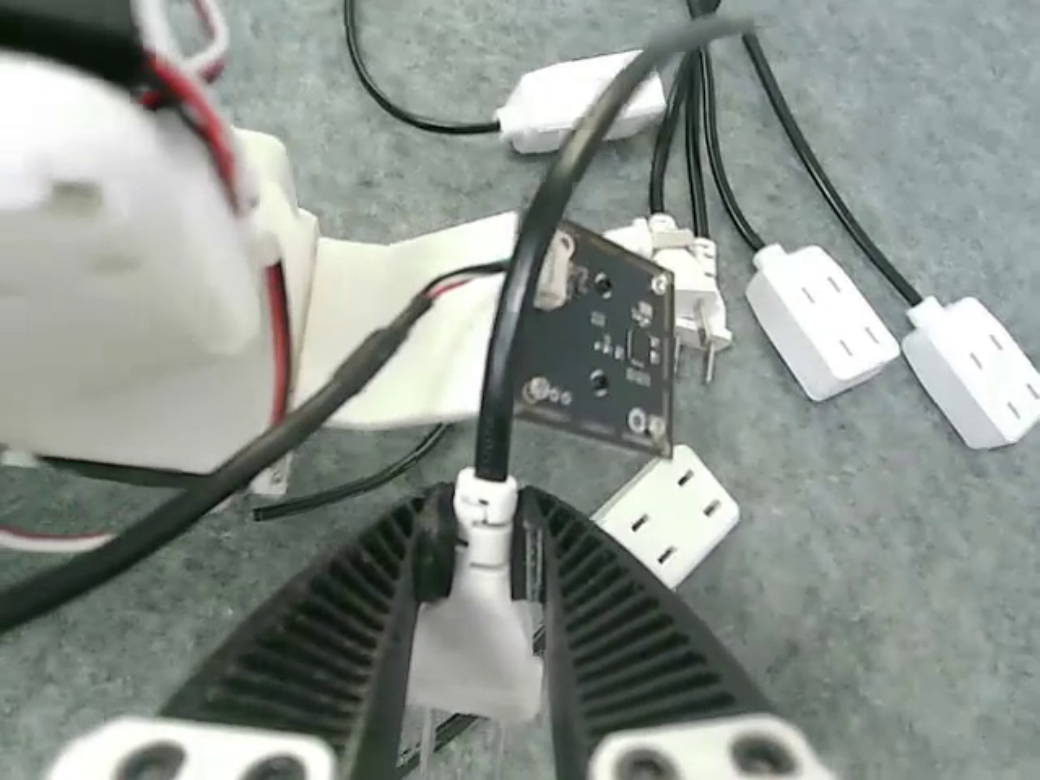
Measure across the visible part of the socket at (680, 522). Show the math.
Actual span: about 3.4 cm
Edges: (634, 476), (709, 552)
Span in the image = sqrt((709 - 634)^2 + (552 - 476)^2) = 107 px
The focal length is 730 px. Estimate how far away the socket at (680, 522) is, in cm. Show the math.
Depth = focal length * actual span / span in the image = 730 * 3.4 / 107 = 23.2 cm
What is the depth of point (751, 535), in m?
0.245
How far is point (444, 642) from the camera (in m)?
0.125
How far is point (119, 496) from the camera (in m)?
0.207
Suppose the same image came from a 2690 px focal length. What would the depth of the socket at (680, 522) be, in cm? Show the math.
Depth = focal length * actual span / span in the image = 2690 * 3.4 / 107 = 85.5 cm
